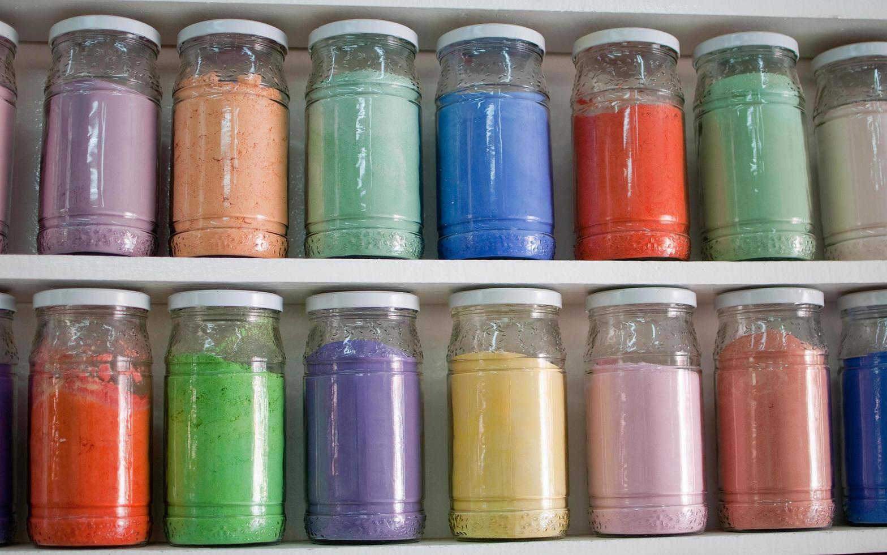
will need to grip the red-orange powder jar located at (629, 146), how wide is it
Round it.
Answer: about 8 centimetres
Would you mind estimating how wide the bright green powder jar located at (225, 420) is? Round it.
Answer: about 8 centimetres
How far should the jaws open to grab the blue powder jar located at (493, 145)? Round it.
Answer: about 8 centimetres
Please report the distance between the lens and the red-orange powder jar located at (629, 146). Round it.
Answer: about 99 centimetres
